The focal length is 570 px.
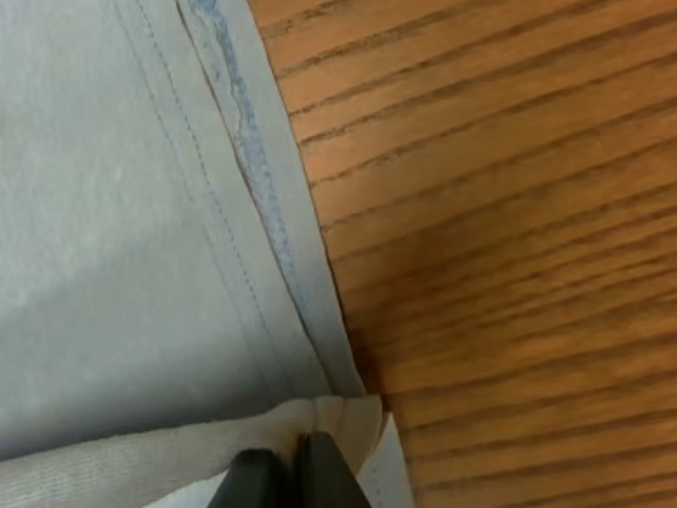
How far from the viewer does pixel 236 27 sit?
0.147 m

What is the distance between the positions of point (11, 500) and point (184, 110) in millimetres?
116

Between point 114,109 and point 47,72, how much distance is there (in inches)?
0.84

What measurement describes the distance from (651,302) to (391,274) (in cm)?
6.6

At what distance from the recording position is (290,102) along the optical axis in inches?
5.82

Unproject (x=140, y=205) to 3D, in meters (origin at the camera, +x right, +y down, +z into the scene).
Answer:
(-0.054, -0.013, 0.149)

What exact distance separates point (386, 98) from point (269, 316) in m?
0.065

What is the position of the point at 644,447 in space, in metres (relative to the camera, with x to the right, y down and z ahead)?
(0.078, 0.050, 0.152)

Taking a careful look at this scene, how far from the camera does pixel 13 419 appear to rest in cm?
15.2

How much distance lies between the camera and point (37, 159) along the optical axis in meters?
0.148

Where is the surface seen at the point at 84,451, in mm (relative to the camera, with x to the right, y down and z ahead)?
(-68, 53, 146)

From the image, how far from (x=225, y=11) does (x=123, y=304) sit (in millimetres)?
83

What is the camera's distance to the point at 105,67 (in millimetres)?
147

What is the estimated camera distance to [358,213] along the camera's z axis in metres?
0.149

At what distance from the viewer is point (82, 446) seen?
0.147 metres

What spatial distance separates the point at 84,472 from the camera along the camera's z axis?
0.145 meters

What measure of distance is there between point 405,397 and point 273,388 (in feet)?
0.116

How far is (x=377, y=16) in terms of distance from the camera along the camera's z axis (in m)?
0.147
